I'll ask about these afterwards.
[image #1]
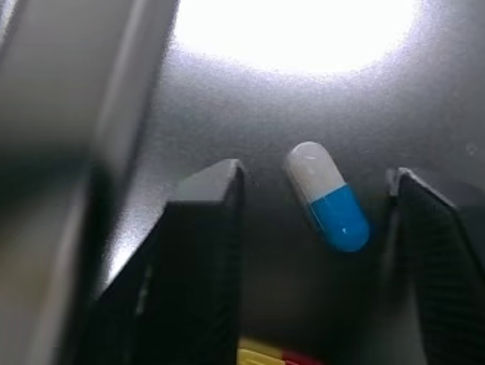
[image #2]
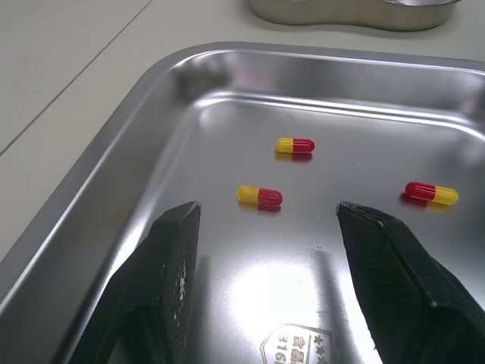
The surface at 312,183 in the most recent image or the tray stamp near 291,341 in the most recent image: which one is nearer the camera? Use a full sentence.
Comparing how far the surface at 312,183 in the most recent image and the tray stamp near 291,341 in the most recent image are from the camera, the nearer is the tray stamp near 291,341 in the most recent image.
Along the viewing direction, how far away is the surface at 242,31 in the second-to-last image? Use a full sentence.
The range from the camera to the surface at 242,31 in the second-to-last image is 4.3 inches.
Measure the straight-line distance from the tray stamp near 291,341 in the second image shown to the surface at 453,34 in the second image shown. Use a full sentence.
The tray stamp near 291,341 in the second image shown and the surface at 453,34 in the second image shown sit about 9.8 inches from each other.
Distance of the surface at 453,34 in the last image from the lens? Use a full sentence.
By my estimate, the surface at 453,34 in the last image is 8.8 inches from the camera.
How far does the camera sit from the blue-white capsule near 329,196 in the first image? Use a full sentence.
The camera sees the blue-white capsule near 329,196 in the first image at a depth of 4.2 inches.
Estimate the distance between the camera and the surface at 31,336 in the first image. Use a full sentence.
The z-distance from the camera to the surface at 31,336 in the first image is 4.0 inches.
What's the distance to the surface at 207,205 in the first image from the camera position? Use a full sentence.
Looking through the camera, the surface at 207,205 in the first image is about 3.3 inches away.
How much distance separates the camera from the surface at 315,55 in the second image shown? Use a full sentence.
From the lens, the surface at 315,55 in the second image shown is about 6.5 inches away.
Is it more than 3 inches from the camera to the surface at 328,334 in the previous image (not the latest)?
yes
